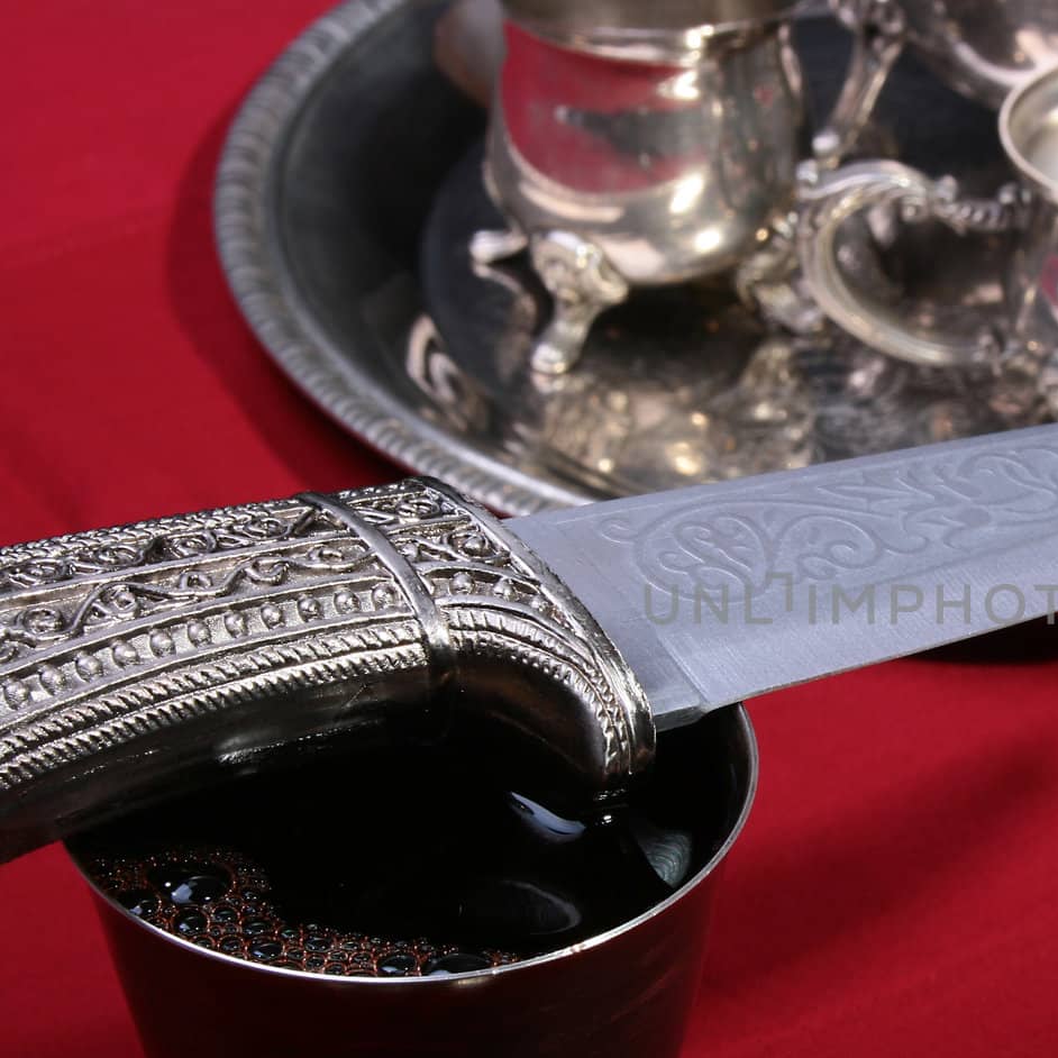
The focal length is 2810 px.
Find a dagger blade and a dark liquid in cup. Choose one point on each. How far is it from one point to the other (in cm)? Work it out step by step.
Dagger blade: pixel (1012, 520), depth ≈ 39.5 cm
Dark liquid in cup: pixel (407, 862), depth ≈ 36.3 cm
Gap in the image plane ≈ 9.2 cm
Depth gap = 39.5 - 36.3 = 3.2 cm
Total distance = sqrt(gap in the image plane^2 + depth gap^2) = sqrt(9.2^2 + 3.2^2) = 9.7 cm
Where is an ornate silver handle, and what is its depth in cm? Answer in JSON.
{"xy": [912, 207], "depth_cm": 49.6}
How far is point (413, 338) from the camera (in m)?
0.53
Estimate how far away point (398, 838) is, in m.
0.37
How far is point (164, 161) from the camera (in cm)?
58.4
